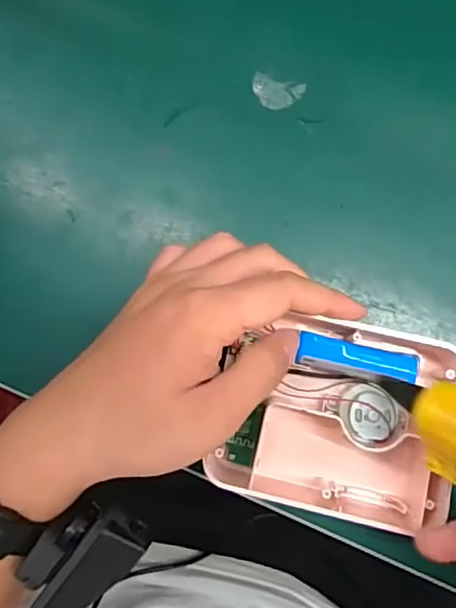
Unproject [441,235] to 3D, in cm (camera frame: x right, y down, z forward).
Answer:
(13.4, -4.4, 33.6)

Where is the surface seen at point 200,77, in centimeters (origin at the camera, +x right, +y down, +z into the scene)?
(-1.8, -15.1, 35.2)

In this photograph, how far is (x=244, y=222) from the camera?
345mm

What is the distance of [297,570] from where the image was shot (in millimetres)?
461

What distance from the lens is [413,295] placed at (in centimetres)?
33.5

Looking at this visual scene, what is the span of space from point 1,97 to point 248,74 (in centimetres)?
16.7

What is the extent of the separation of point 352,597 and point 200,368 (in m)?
0.303

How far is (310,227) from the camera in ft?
1.120

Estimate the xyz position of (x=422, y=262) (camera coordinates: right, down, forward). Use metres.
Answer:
(0.122, -0.026, 0.336)

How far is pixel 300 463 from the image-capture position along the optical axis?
32.8 centimetres

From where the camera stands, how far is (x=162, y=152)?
351mm

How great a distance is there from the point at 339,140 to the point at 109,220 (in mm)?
156

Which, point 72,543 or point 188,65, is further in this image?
point 188,65

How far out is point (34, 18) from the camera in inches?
14.35

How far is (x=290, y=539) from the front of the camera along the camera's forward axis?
0.467 m

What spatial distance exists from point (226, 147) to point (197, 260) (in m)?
0.091

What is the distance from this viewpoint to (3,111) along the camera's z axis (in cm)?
36.1

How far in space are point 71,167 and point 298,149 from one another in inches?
5.81

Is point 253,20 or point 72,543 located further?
point 253,20

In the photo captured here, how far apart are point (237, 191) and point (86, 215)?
9.7 centimetres

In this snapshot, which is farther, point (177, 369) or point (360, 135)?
point (360, 135)
